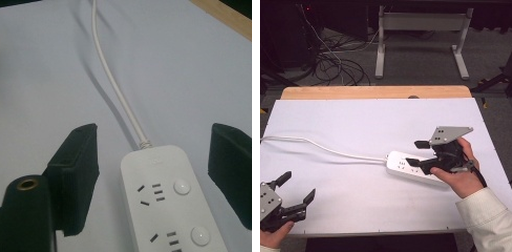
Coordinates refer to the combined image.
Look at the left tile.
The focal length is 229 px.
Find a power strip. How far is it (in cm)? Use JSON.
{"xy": [166, 205], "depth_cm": 19.0}
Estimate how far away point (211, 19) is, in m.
0.441
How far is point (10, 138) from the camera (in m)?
0.265
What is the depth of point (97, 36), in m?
0.368
